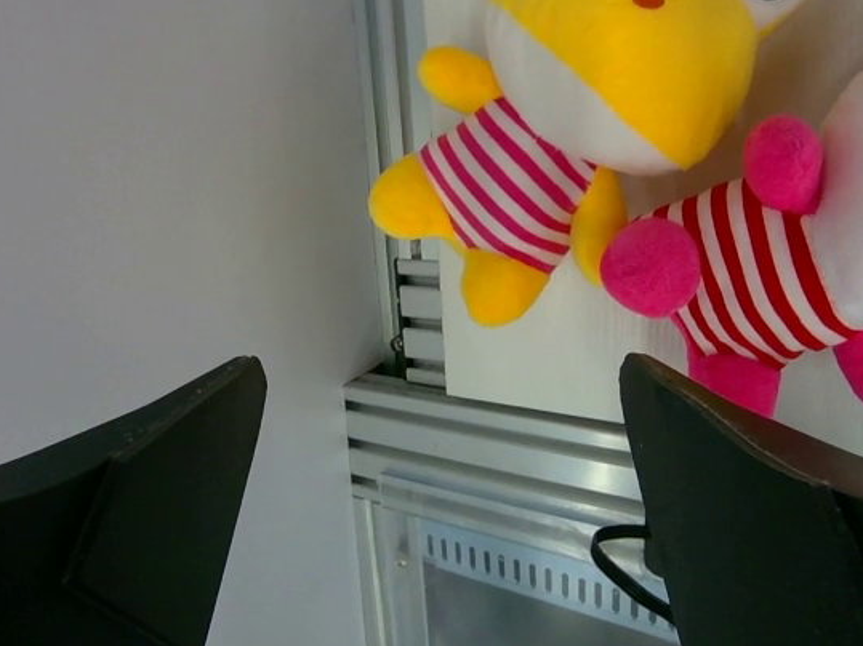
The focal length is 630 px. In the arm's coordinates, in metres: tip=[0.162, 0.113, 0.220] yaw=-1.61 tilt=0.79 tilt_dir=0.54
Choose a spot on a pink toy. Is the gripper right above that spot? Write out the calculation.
Pink toy: pixel (806, 255)
Going straight down, the gripper lands at: (591, 278)
Gap right in the picture ≈ 0.075 m
Gap up in the picture ≈ 0.013 m
Picture right, in the arm's axes = (cos(yaw), sin(yaw)) = (cos(-1.61), sin(-1.61)) = (-0.039, -0.999)
Picture up, in the arm's axes = (-sin(yaw), cos(yaw)) = (0.999, -0.039)
Move = gap right · picture right + gap up · picture up = 0.075 · (-0.039, -0.999) + 0.013 · (0.999, -0.039) = (0.010, -0.075) m
Target = tip + move = (0.162, 0.113) + (0.010, -0.075) = (0.172, 0.038) m
Length of the move = √(0.010² + (-0.075)²) = 0.076 m
Lined up (within 0.02 m)? 0.076 ≥ 0.02, so no
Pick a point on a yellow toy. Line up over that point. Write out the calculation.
Yellow toy: pixel (625, 31)
Going straight down, the gripper lands at: (591, 278)
Gap right in the picture ≈ 0.009 m
Gap up in the picture ≈ 0.092 m
Picture right, in the arm's axes = (cos(yaw), sin(yaw)) = (cos(-1.61), sin(-1.61)) = (-0.039, -0.999)
Picture up, in the arm's axes = (-sin(yaw), cos(yaw)) = (0.999, -0.039)
Move = gap right · picture right + gap up · picture up = 0.009 · (-0.039, -0.999) + 0.092 · (0.999, -0.039) = (0.092, -0.013) m
Target = tip + move = (0.162, 0.113) + (0.092, -0.013) = (0.254, 0.100) m
Length of the move = √(0.092² + (-0.013)²) = 0.093 m
Lined up before the move (within 0.02 m)? 0.093 ≥ 0.02, so no
